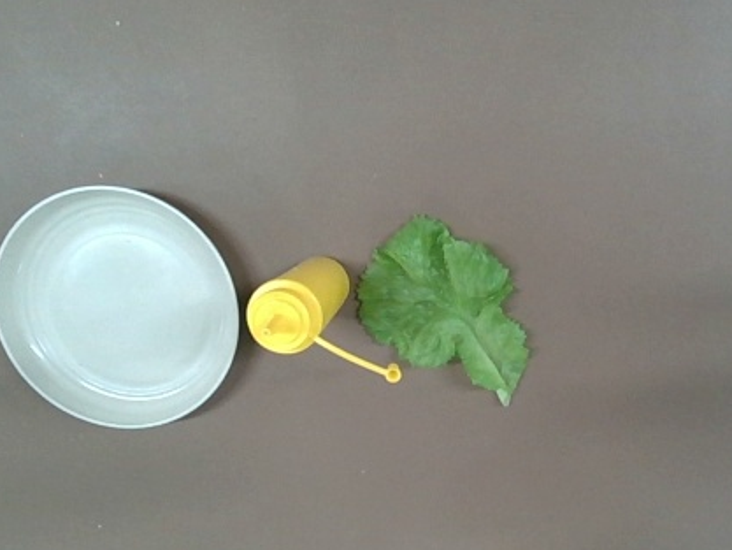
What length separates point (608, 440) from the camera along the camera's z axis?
560 mm

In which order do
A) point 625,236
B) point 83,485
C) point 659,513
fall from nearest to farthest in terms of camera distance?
point 625,236, point 659,513, point 83,485

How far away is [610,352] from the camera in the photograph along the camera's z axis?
0.55 meters

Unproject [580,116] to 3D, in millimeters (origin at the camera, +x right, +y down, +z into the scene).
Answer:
(166, -122, 521)

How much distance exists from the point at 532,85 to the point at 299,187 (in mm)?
198

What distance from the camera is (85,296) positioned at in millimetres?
584

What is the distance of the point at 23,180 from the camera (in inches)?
22.93

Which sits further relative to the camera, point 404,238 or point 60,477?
point 60,477

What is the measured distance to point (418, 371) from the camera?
0.57 metres

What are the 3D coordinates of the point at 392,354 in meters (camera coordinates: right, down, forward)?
(0.023, 0.067, 0.570)

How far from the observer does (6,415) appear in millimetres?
619

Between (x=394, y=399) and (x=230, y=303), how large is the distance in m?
0.16

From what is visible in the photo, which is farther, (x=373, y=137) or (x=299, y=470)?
(x=299, y=470)

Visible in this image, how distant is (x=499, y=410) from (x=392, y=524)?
0.14 m

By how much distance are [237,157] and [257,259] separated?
8.1cm

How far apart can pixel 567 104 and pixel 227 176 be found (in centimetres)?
27.2

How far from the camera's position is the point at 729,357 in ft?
1.76

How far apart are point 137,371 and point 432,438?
0.836 ft

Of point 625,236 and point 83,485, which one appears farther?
point 83,485

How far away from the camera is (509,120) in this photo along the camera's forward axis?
0.53m

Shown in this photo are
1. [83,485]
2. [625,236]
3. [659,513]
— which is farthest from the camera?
[83,485]

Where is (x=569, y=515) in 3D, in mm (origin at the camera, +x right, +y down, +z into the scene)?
(181, 215, 575)

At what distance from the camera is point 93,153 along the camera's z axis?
0.57 meters
